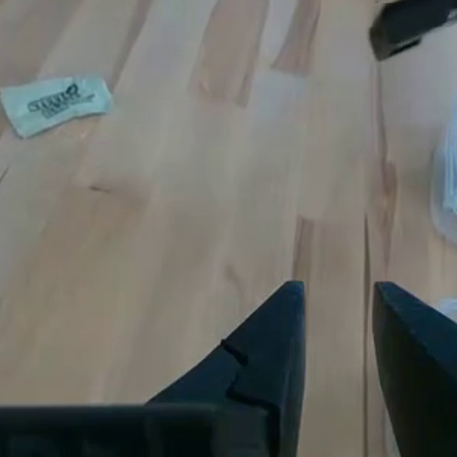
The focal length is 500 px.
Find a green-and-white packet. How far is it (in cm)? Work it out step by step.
Position in the image: (44, 103)
Endpoints: (7, 114), (108, 89)
Apparent size = √((108 − 7)² + (114 − 89)²) = 104 px
True size ≈ 6.0 cm
Depth = focal length × true size ÷ apparent size = 500 × 6.0 ÷ 104 = 28.8 cm
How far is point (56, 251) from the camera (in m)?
0.249
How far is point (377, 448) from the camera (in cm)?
23.8
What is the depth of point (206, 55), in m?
0.358
